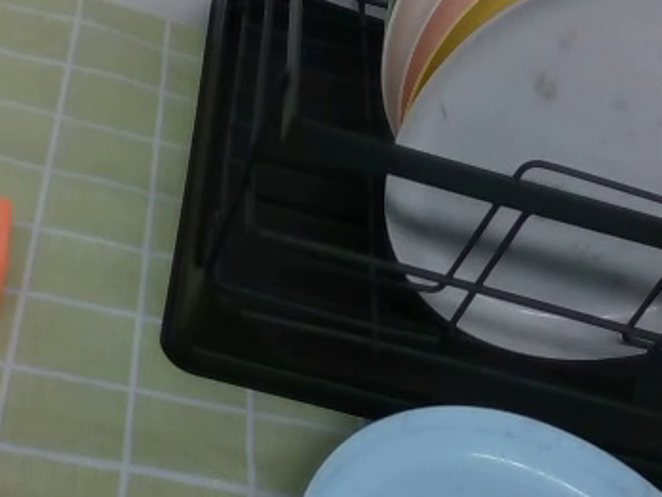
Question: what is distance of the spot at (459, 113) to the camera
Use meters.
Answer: Approximately 0.48 m.

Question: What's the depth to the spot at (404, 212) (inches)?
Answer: Somewhere near 20 in.

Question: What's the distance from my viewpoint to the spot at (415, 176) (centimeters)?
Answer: Its depth is about 42 cm.

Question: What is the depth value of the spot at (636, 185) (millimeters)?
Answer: It's roughly 502 mm from the lens.

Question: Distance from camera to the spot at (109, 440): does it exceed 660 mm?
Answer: no

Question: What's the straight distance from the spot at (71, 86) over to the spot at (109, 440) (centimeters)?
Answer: About 24 cm, straight-line.

